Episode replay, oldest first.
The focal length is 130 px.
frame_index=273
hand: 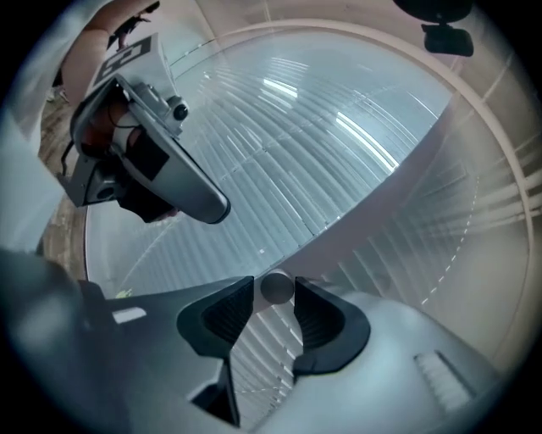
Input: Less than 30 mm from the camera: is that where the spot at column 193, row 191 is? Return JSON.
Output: {"estimate": false}
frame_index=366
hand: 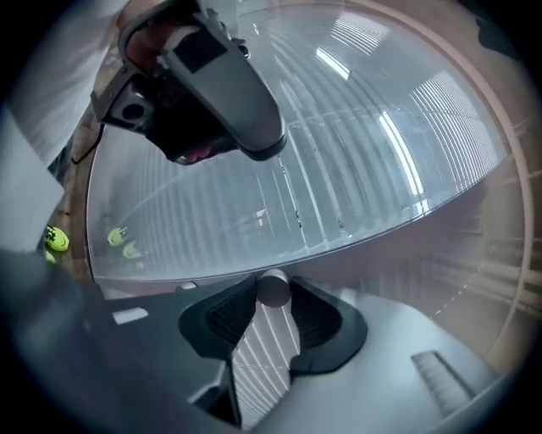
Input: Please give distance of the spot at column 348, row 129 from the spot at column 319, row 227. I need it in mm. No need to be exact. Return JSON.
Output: {"estimate_mm": 144}
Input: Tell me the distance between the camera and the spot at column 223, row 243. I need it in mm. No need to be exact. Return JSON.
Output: {"estimate_mm": 163}
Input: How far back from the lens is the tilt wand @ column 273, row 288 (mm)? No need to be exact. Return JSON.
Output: {"estimate_mm": 98}
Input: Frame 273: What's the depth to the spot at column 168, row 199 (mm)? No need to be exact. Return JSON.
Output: {"estimate_mm": 73}
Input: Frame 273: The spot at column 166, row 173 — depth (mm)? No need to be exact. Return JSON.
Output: {"estimate_mm": 67}
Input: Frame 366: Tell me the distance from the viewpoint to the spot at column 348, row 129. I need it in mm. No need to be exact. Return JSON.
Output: {"estimate_mm": 143}
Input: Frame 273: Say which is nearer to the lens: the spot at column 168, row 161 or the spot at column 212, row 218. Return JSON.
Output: {"estimate": "spot at column 168, row 161"}
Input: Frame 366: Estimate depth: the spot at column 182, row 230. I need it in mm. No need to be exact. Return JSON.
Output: {"estimate_mm": 178}
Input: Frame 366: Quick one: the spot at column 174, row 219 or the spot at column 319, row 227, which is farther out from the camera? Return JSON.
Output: {"estimate": "spot at column 174, row 219"}
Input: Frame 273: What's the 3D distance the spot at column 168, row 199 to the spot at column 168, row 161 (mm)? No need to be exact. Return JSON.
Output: {"estimate_mm": 26}
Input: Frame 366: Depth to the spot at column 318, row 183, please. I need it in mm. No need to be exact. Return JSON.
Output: {"estimate_mm": 146}
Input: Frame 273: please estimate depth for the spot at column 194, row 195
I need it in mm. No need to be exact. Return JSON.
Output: {"estimate_mm": 82}
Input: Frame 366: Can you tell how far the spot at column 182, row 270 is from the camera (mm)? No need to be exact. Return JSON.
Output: {"estimate_mm": 173}
